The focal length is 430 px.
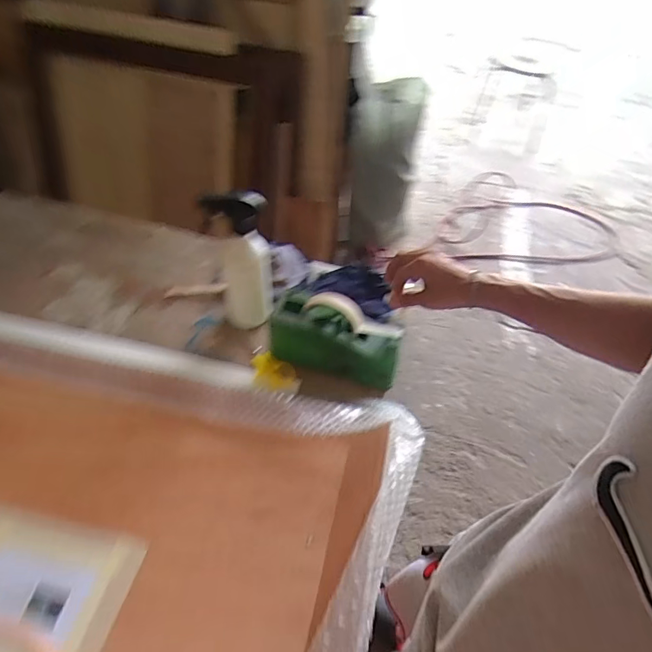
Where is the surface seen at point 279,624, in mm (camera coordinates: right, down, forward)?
(-47, 305, 435)

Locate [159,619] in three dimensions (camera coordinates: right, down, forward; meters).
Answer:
(-0.168, 0.297, 0.435)

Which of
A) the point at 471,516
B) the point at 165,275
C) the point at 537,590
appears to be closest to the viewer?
the point at 537,590

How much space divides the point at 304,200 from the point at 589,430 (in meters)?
1.41

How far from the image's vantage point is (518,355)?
5.792 feet

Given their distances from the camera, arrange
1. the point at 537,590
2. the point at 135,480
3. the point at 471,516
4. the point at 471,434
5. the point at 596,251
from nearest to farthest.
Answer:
the point at 537,590 → the point at 135,480 → the point at 471,516 → the point at 471,434 → the point at 596,251

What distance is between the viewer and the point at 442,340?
177.2 centimetres

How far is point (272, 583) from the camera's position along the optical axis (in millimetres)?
464

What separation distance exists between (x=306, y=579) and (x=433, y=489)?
1.02m

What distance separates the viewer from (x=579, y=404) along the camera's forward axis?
62.99 inches

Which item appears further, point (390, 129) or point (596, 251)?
point (596, 251)

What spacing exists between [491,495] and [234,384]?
1111 mm

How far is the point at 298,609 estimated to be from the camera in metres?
0.45

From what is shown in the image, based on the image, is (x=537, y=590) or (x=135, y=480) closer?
(x=537, y=590)

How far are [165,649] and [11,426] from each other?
35.0 cm

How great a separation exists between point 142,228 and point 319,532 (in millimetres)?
701

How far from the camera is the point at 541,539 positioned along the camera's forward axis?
249 mm

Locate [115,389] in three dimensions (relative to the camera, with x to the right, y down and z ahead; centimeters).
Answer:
(-29.4, 8.9, 61.0)

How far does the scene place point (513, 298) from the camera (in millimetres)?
510

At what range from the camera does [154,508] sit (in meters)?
0.51

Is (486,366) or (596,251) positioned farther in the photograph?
(596,251)

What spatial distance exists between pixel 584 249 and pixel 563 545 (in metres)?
2.43

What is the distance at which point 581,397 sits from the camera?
1629 millimetres
